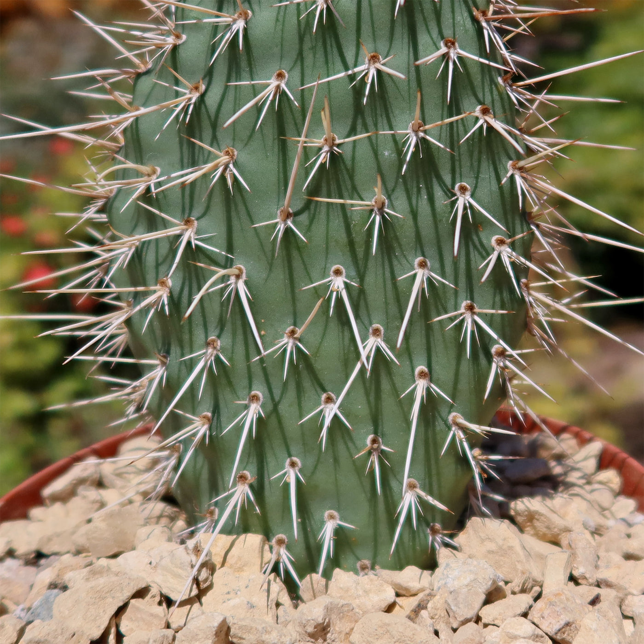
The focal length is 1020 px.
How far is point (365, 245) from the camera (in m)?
0.20
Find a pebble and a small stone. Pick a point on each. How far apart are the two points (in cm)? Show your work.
Pebble: at (496, 546), depth ≈ 21.3 cm
Small stone: at (94, 599), depth ≈ 20.0 cm
Difference in the image plane ≈ 8.1 cm
Depth difference = 21.3 − 20.0 = 1.3 cm
Distance = √(difference in the image plane² + depth difference²) = √(8.1² + 1.3²) = 8.2 cm
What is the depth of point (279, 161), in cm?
19.9
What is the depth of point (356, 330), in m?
0.20
